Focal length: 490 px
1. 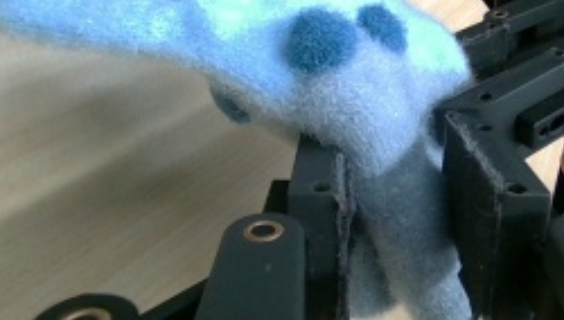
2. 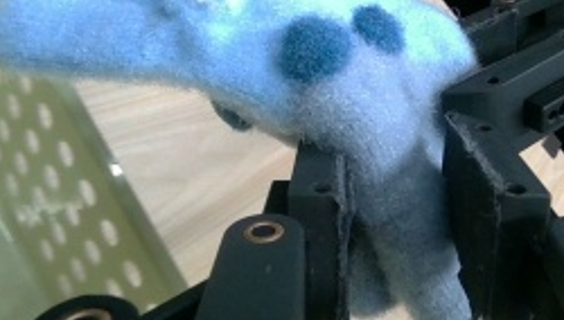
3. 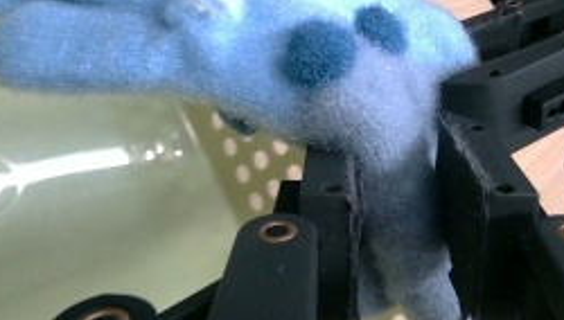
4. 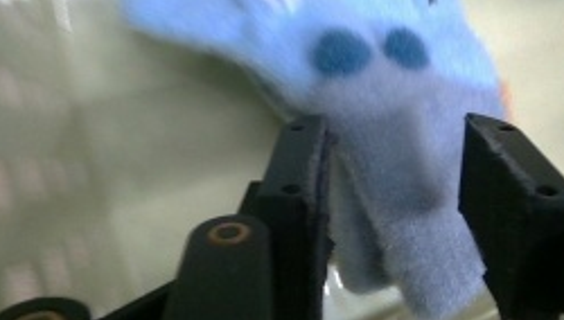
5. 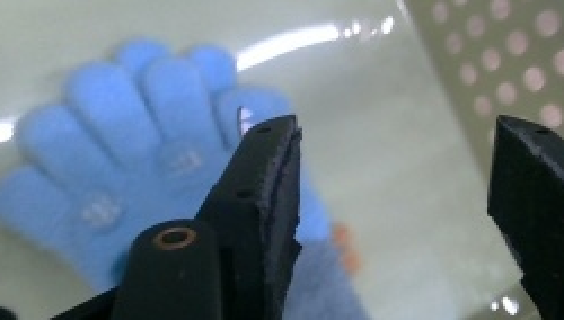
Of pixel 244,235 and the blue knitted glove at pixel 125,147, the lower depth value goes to pixel 244,235.
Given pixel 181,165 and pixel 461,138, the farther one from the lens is pixel 461,138.
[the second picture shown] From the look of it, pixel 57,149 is 17cm from the camera.
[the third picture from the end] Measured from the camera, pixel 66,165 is 23cm away.
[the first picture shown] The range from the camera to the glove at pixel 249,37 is 10cm.
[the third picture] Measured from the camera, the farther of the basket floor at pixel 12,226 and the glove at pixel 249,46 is the basket floor.
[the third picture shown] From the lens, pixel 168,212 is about 24cm away.
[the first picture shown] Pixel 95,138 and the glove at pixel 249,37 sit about 8cm from each other.
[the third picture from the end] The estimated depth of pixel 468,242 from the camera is 8cm.
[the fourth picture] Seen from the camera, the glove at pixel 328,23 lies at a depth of 10cm.
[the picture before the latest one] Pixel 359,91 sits 10cm from the camera.
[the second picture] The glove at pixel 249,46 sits 9cm from the camera.
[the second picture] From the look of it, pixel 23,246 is 21cm from the camera.
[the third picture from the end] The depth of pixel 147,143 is 25cm.
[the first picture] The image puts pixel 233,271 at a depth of 6cm.
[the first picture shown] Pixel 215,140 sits 18cm from the camera.
